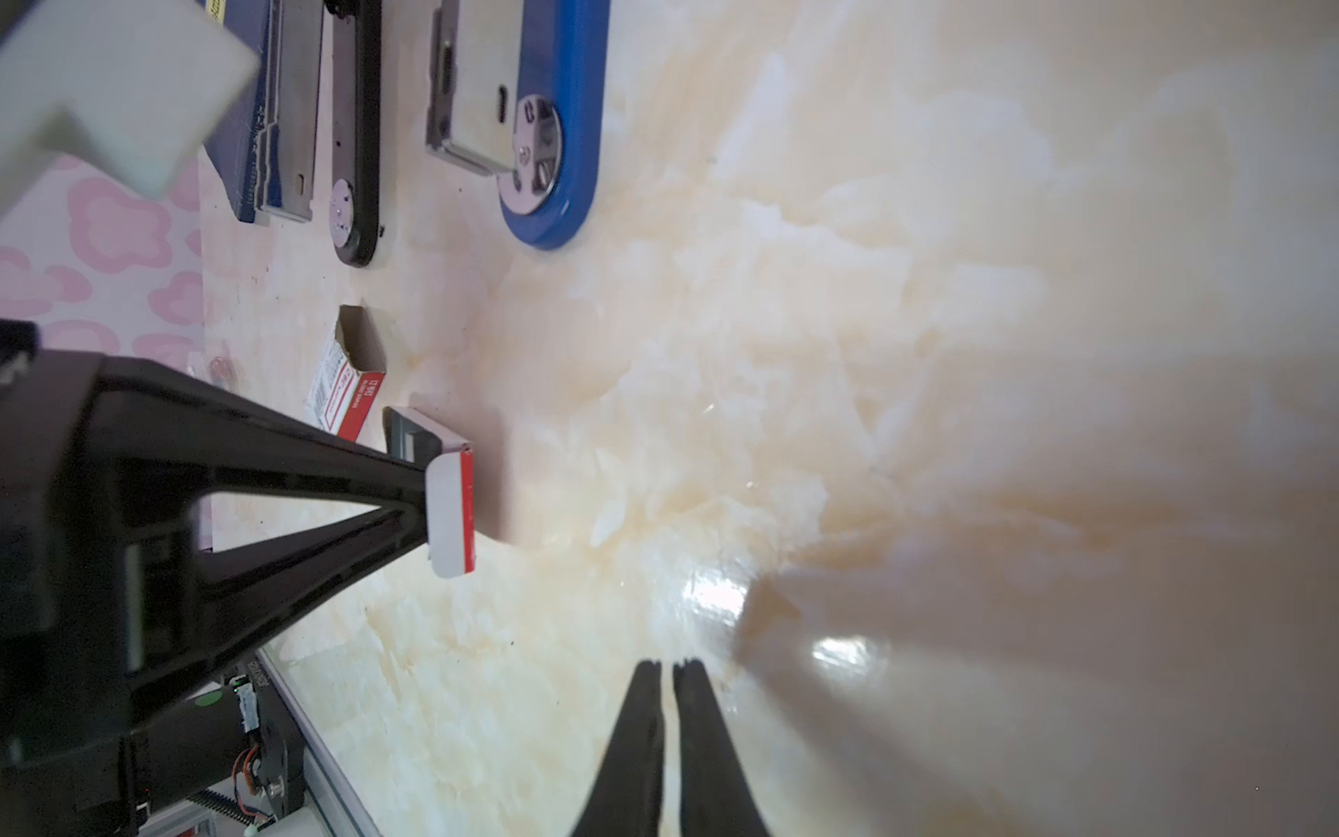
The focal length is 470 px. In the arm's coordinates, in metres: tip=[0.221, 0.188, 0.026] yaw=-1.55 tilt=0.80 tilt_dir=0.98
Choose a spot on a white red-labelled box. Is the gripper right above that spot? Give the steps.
White red-labelled box: at (347, 377)
Spot straight below the gripper: (713, 648)
Gap right in the image ≈ -0.192 m
Gap up in the image ≈ 0.062 m
Image right, in the arm's axes = (cos(yaw), sin(yaw)) = (cos(-1.55), sin(-1.55)) = (0.021, -1.000)
Image up, in the arm's axes = (-sin(yaw), cos(yaw)) = (1.000, 0.021)
Move = gap right × image right + gap up × image up = -0.192 × (0.021, -1.000) + 0.062 × (1.000, 0.021) = (0.058, 0.193) m
Target = tip + move = (0.221, 0.188) + (0.058, 0.193) = (0.279, 0.381) m
Distance to move = √(0.058² + 0.193²) = 0.202 m
Lined up (within 0.02 m)? 0.202 ≥ 0.02, so no
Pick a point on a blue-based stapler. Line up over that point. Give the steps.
Blue-based stapler: at (558, 159)
Spot straight below the gripper: (713, 648)
Gap right in the image ≈ -0.043 m
Gap up in the image ≈ 0.113 m
Image right, in the arm's axes = (cos(yaw), sin(yaw)) = (cos(-1.55), sin(-1.55)) = (0.021, -1.000)
Image up, in the arm's axes = (-sin(yaw), cos(yaw)) = (1.000, 0.021)
Move = gap right × image right + gap up × image up = -0.043 × (0.021, -1.000) + 0.113 × (1.000, 0.021) = (0.112, 0.045) m
Target = tip + move = (0.221, 0.188) + (0.112, 0.045) = (0.333, 0.233) m
Distance to move = √(0.112² + 0.045²) = 0.121 m
Lined up already (within 0.02 m)? 0.121 ≥ 0.02, so no
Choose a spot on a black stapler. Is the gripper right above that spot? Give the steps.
Black stapler: at (354, 145)
Spot straight below the gripper: (713, 648)
Gap right in the image ≈ -0.186 m
Gap up in the image ≈ 0.160 m
Image right, in the arm's axes = (cos(yaw), sin(yaw)) = (cos(-1.55), sin(-1.55)) = (0.021, -1.000)
Image up, in the arm's axes = (-sin(yaw), cos(yaw)) = (1.000, 0.021)
Move = gap right × image right + gap up × image up = -0.186 × (0.021, -1.000) + 0.160 × (1.000, 0.021) = (0.156, 0.189) m
Target = tip + move = (0.221, 0.188) + (0.156, 0.189) = (0.377, 0.377) m
Distance to move = √(0.156² + 0.189²) = 0.245 m
Lined up (within 0.02 m)? 0.245 ≥ 0.02, so no
